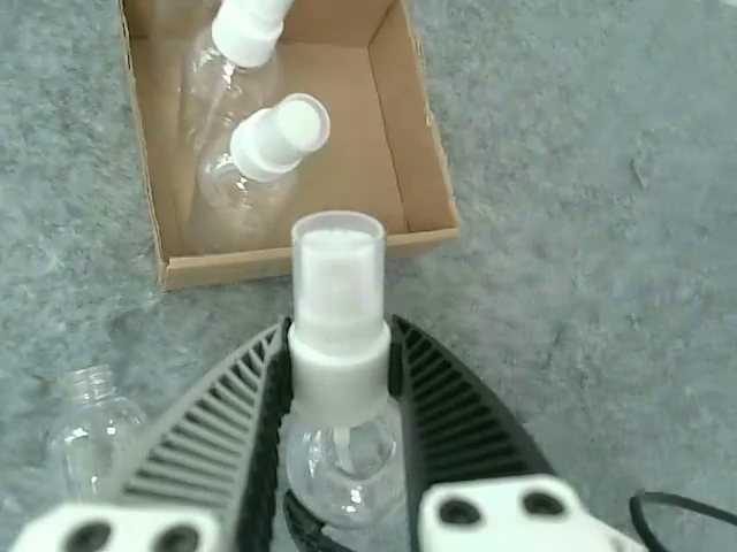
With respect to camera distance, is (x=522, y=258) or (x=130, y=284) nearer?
(x=130, y=284)

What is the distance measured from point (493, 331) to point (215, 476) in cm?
28.1

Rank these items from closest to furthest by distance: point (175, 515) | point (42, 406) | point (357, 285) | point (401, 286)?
point (175, 515)
point (357, 285)
point (42, 406)
point (401, 286)

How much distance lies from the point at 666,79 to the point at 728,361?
263 millimetres

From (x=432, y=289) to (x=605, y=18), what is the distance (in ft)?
1.103

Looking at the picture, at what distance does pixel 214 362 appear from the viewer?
0.270 metres

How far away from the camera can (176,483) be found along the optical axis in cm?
8.4

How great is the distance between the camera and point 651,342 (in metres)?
0.395

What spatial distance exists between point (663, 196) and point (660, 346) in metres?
0.133

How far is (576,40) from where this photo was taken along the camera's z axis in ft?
1.488

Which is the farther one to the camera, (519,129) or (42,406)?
(519,129)

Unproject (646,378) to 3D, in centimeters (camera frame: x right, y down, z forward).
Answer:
(20.6, 7.3, 38.4)

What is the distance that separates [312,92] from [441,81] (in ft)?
0.335

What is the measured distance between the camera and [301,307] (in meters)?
0.118

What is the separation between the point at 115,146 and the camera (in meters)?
0.280

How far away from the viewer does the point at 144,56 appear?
11.71 inches

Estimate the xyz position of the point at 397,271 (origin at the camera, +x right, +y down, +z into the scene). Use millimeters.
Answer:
(20, -5, 327)

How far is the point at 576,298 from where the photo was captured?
37.6cm

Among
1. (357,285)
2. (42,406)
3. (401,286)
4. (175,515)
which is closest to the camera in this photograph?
(175,515)

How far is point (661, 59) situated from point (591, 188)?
0.192 metres

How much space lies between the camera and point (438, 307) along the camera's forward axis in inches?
13.08

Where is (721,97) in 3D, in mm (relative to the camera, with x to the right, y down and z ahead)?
(354, -182, 518)
